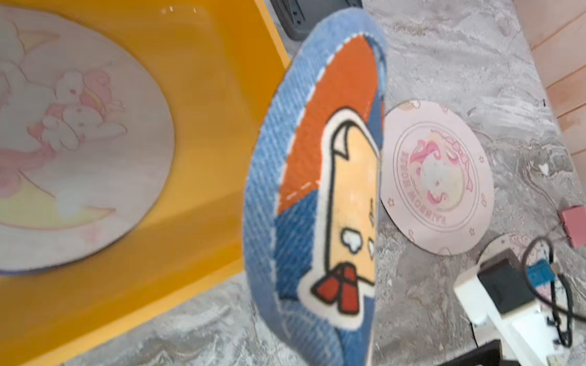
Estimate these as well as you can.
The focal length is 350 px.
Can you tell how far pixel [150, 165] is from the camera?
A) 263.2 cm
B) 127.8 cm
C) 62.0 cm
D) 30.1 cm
D
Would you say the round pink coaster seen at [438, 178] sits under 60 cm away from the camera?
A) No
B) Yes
B
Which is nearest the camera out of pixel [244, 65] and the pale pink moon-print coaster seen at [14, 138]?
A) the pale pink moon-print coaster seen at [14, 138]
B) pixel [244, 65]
A
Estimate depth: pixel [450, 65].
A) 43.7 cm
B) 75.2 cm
A
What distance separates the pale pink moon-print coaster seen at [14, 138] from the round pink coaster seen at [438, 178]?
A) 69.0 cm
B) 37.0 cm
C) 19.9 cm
B
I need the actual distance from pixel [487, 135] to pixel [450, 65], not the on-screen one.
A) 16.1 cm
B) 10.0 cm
B
